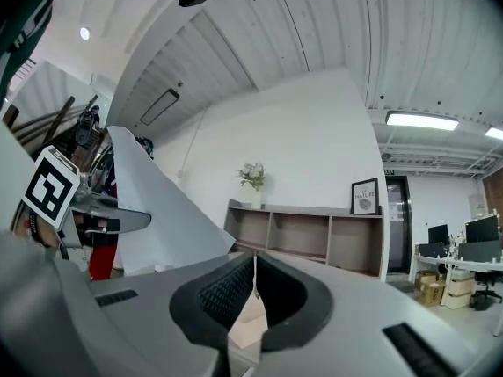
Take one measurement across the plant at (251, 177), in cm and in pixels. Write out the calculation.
Real size: about 17.0 cm
Edges: (239, 177), (264, 177)
Size in the image = 264 - 239 = 25 px
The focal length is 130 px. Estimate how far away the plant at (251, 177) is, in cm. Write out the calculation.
Distance from the camera = focal length * real size / size in the image = 130 * 17.0 / 25 = 88.4 cm
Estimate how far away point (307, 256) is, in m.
0.611
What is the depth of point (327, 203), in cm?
75.9
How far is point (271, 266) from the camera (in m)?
0.083
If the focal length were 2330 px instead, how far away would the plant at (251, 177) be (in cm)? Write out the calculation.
Distance from the camera = focal length * real size / size in the image = 2330 * 17.0 / 25 = 1584.4 cm
